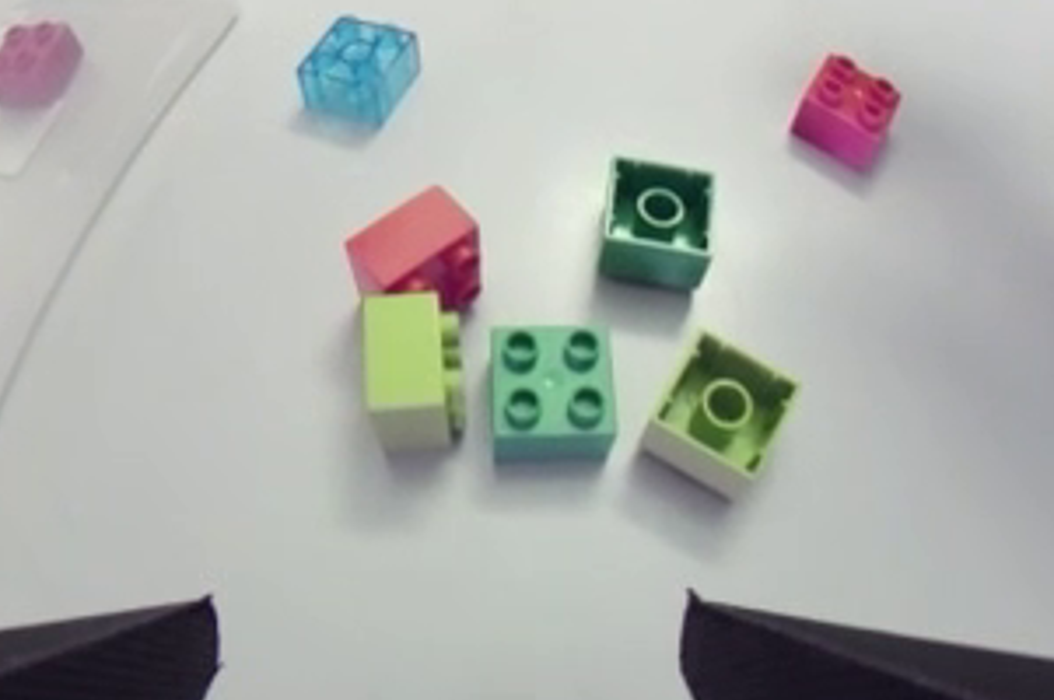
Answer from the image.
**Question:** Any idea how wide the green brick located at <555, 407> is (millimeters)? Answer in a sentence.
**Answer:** A gripper closing on the green brick located at <555, 407> needs an opening of about 31 millimeters.

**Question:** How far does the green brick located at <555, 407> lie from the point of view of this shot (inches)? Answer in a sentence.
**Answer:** The estimated depth of the green brick located at <555, 407> from the camera is 8 inches.

